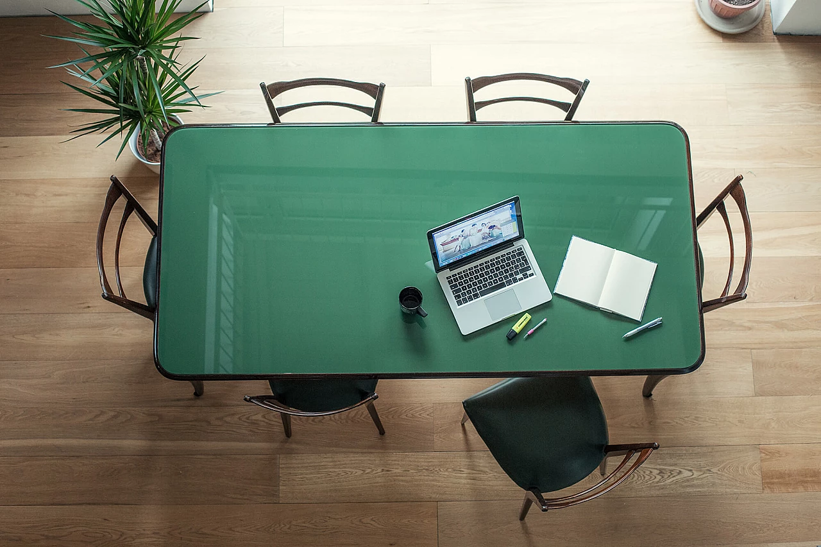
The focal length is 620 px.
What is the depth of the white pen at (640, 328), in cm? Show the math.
Edge pixels: (622, 337), (662, 320)
Real size parallel to the image plane ≈ 14.1 cm
Size in pixels = sqrt((662 - 622)^2 + (337 - 320)^2) = 43 px
Distance from the camera = focal length * real size / size in pixels = 620 * 14.1 / 43 = 203.3 cm
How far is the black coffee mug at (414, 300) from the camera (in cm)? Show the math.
Edge pixels: (412, 286), (412, 315)
Real size parallel to the image plane ≈ 9.4 cm
Size in pixels = 315 - 286 = 29 px
Distance from the camera = focal length * real size / size in pixels = 620 * 9.4 / 29 = 201.0 cm
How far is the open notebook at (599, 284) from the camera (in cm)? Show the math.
Edge pixels: (562, 264), (649, 292)
Real size parallel to the image plane ≈ 30.4 cm
Size in pixels = sqrt((649 - 562)^2 + (292 - 264)^2) = 91 px
Distance from the camera = focal length * real size / size in pixels = 620 * 30.4 / 91 = 207.1 cm
